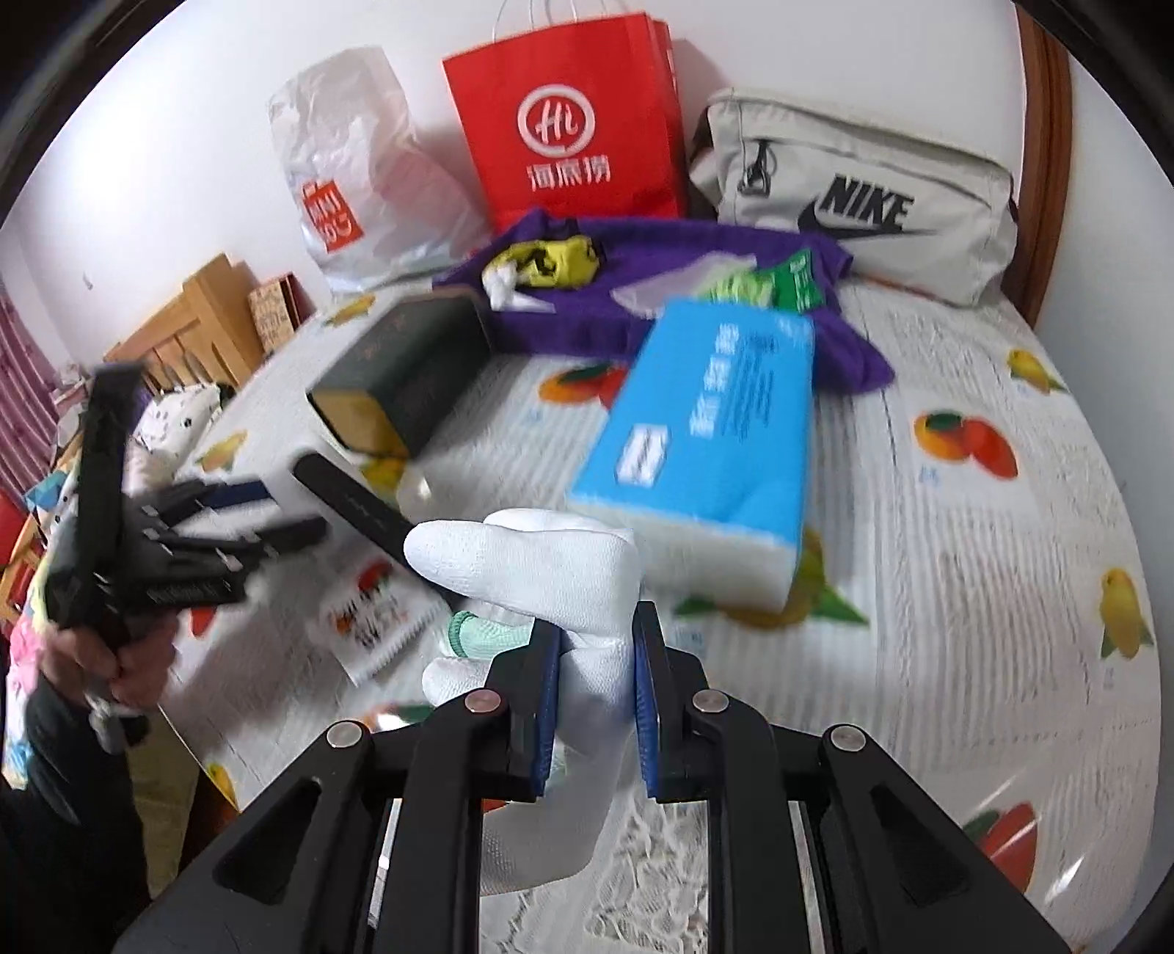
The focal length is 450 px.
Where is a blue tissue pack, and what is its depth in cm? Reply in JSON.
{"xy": [705, 434], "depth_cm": 17.1}
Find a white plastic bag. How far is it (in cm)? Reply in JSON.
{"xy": [353, 169], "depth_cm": 34.5}
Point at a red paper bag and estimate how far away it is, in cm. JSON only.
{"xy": [573, 125], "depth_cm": 35.3}
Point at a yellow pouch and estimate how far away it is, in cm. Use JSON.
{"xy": [551, 261], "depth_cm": 38.3}
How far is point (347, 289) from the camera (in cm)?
51.5
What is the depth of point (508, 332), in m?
0.318
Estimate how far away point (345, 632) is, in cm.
19.8
